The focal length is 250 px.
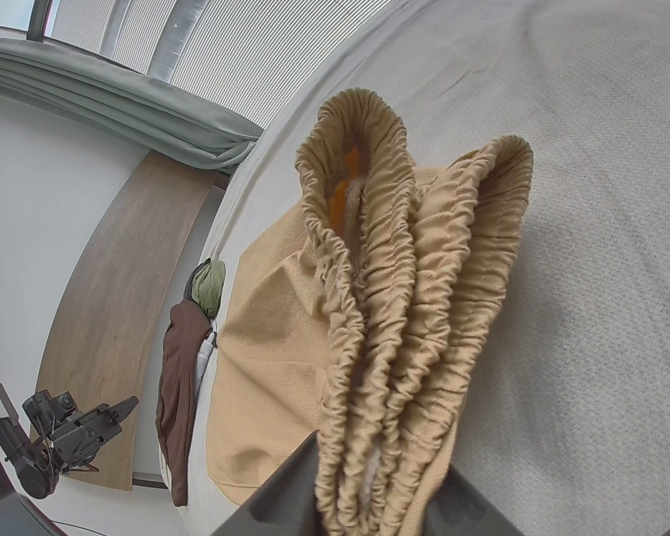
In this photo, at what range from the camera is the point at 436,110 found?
5.91 inches

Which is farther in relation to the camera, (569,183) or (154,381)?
(154,381)

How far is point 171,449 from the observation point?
0.398 metres

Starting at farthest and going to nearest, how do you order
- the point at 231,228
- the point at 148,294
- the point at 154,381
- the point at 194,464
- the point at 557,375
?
the point at 148,294
the point at 154,381
the point at 231,228
the point at 194,464
the point at 557,375

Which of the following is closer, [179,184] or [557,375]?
[557,375]

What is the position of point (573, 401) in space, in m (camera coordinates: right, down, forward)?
(0.068, 0.037, 0.046)

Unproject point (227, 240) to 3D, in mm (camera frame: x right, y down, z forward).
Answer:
(-267, -71, 614)

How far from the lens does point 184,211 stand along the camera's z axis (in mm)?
1119

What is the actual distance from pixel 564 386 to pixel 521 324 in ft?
0.083

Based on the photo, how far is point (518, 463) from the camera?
51 mm

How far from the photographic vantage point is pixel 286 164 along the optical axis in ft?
1.356

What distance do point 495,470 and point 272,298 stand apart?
11.8 centimetres

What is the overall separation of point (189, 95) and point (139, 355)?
1143 millimetres

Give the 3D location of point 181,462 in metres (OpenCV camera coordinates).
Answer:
(-0.295, 0.341, 0.343)

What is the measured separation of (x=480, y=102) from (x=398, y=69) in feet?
0.536

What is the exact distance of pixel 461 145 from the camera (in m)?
0.121

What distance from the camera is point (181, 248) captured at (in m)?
1.038

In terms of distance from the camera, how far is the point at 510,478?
5.0 centimetres

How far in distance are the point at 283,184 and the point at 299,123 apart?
8.11 inches

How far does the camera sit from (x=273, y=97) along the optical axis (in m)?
1.105

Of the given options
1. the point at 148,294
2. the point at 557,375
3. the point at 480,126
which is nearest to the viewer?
the point at 557,375

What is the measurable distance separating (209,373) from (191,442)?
0.142 metres

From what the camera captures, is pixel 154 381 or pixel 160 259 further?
pixel 160 259
